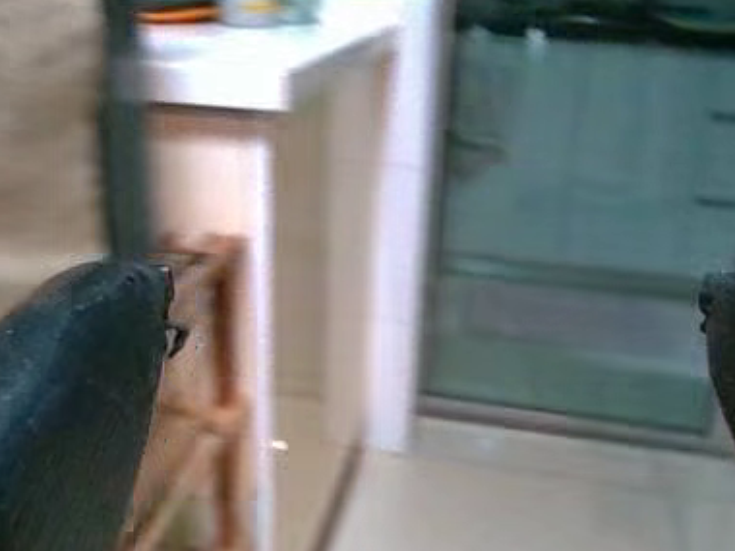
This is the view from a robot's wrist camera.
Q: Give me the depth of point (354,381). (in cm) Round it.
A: That's 119 cm.
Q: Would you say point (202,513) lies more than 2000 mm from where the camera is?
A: no
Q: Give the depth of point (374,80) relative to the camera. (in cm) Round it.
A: Close to 109 cm.
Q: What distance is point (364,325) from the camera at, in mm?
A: Looks like 1223 mm.
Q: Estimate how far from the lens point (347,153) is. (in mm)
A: Maybe 991 mm.
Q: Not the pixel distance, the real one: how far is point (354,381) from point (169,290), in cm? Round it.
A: Somewhere around 110 cm.
